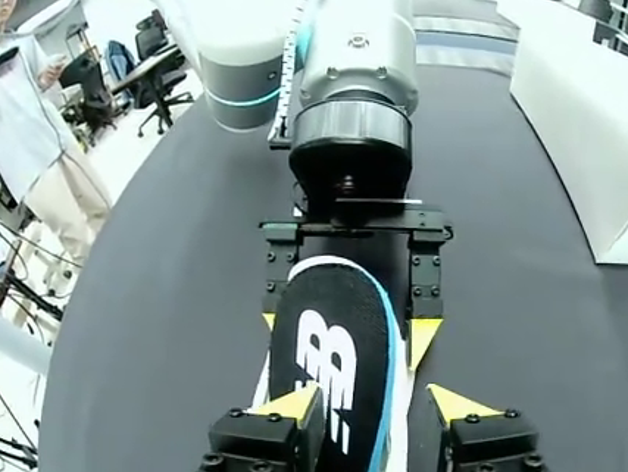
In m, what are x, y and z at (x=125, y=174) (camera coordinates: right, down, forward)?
(-1.625, -0.561, 2.255)

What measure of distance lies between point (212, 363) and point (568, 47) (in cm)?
50.0

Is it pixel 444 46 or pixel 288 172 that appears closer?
pixel 288 172

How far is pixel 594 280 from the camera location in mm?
200

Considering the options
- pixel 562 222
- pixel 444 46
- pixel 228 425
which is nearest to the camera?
pixel 228 425

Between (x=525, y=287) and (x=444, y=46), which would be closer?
(x=525, y=287)

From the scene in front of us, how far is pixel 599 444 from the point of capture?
11.5 cm

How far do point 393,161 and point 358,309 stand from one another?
79mm

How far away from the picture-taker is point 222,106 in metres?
0.309

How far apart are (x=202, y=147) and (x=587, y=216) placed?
547mm

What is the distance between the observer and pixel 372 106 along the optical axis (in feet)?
0.473

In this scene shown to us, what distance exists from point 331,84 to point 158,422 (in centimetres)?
31.6

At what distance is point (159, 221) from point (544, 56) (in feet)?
1.846

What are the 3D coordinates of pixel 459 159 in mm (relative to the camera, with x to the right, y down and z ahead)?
(169, -96, 334)

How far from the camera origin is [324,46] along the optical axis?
0.686ft

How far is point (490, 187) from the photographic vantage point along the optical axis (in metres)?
0.296

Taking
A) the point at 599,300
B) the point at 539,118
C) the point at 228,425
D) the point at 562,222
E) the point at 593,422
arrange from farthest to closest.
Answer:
1. the point at 539,118
2. the point at 562,222
3. the point at 599,300
4. the point at 593,422
5. the point at 228,425

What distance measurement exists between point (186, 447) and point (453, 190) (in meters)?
0.362

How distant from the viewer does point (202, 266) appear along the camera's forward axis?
31.6 centimetres

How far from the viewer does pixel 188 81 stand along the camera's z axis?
317.6 centimetres

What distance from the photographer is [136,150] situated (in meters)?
2.485

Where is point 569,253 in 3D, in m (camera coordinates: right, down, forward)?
(0.245, 0.010, 0.224)
